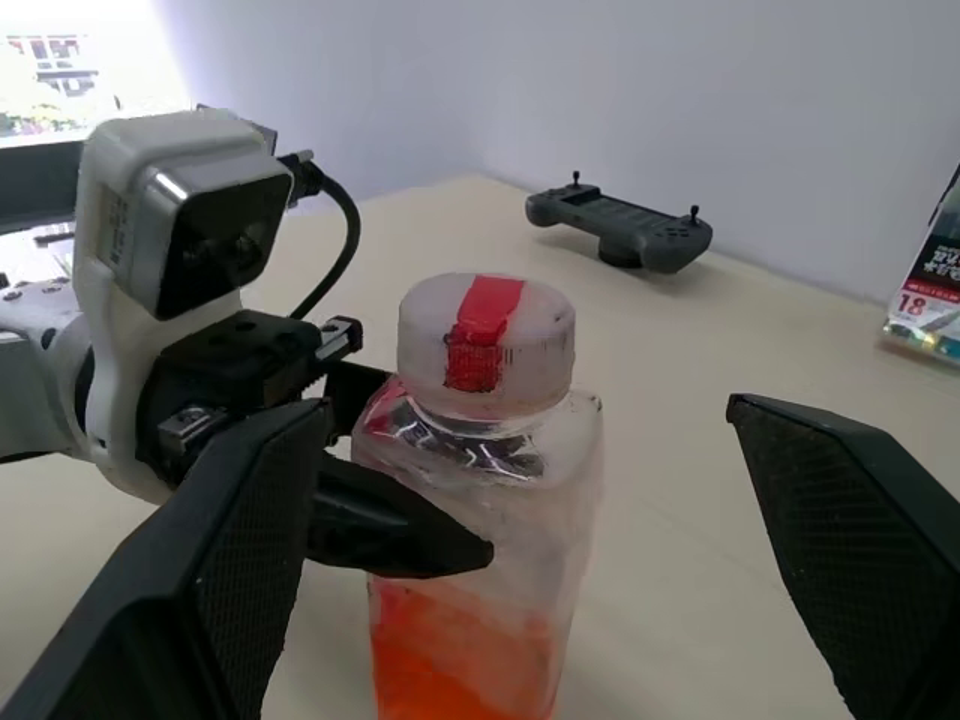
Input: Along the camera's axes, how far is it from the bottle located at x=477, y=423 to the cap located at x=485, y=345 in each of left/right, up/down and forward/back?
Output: right: 0.001 meters, then up: 0.016 meters, then back: 0.013 meters
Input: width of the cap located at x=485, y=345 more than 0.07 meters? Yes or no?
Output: no
